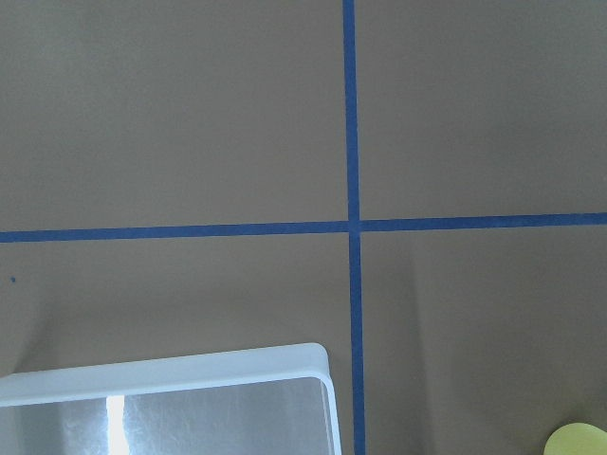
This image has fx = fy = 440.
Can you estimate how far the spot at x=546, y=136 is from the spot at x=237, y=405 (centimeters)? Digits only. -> 35.2
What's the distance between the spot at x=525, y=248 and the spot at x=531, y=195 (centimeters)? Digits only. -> 4.5
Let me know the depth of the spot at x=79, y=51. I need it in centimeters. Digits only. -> 39.8
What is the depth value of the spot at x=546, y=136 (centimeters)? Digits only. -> 36.9
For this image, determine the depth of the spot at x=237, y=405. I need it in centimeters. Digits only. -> 39.2
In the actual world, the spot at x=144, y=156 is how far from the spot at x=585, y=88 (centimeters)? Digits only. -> 38.2
